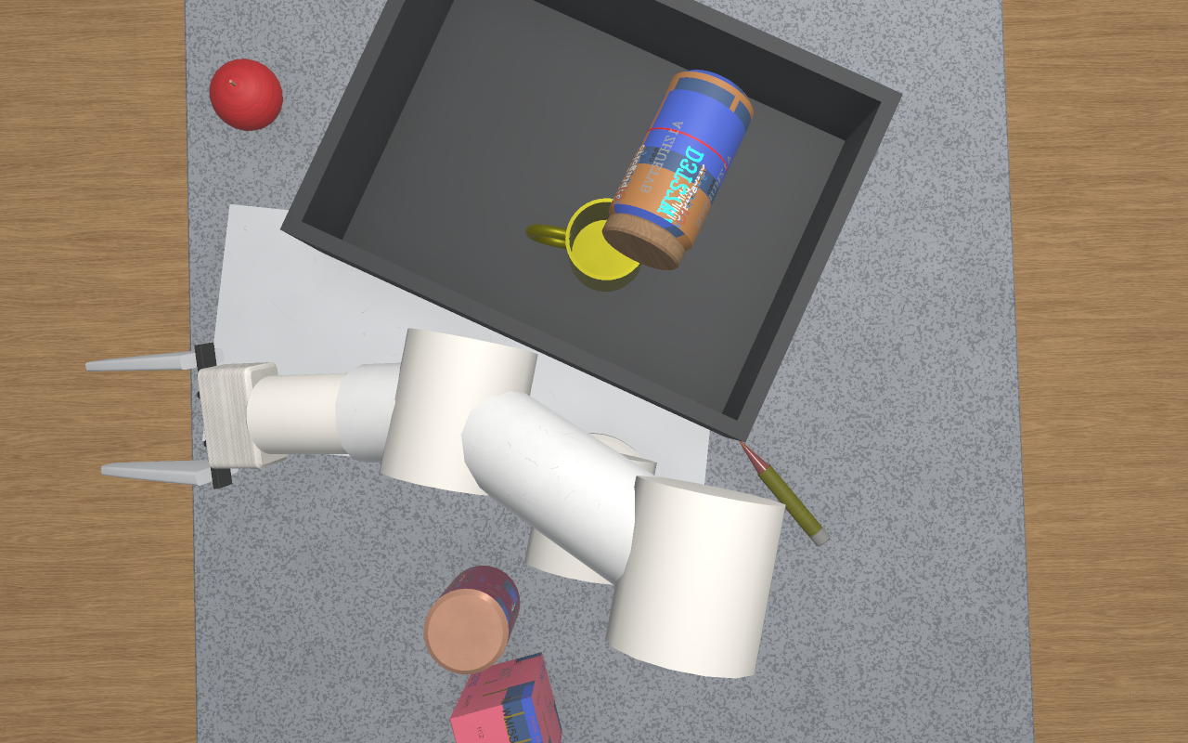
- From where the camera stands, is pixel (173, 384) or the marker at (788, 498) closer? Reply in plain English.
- Going with the marker at (788, 498).
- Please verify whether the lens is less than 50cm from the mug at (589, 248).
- no
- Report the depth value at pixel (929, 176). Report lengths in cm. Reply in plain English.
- It's roughly 91.3cm from the lens.
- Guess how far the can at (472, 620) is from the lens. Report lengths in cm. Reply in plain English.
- I'd say 78.1cm.
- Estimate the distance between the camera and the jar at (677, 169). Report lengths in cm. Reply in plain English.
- That's 75.9cm.
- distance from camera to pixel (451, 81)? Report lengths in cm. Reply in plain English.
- I'd estimate 91.4cm.
